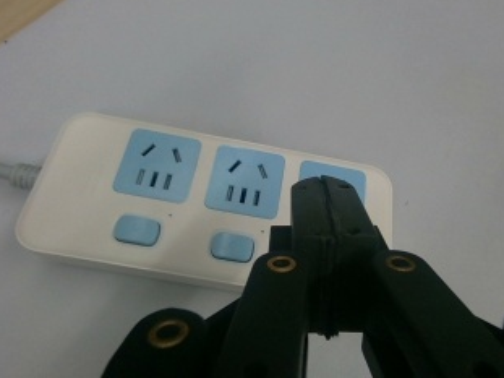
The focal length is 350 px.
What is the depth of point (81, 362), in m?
0.155
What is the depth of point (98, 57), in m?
0.221
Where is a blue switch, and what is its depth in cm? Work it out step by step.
Position in the image: (136, 229)
Edges: (116, 226), (157, 234)
Size in pixels = sqrt((157 - 116)^2 + (234 - 226)^2) = 42 px
Real size ≈ 1.8 cm
Distance = focal length * real size / size in pixels = 350 * 1.8 / 42 = 15.0 cm
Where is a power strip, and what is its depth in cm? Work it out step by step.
Position in the image: (159, 200)
Edges: (195, 282), (221, 138)
Size in pixels = sqrt((221 - 195)^2 + (282 - 138)^2) = 146 px
Real size ≈ 7.0 cm
Distance = focal length * real size / size in pixels = 350 * 7.0 / 146 = 16.8 cm
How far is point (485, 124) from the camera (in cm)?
24.6
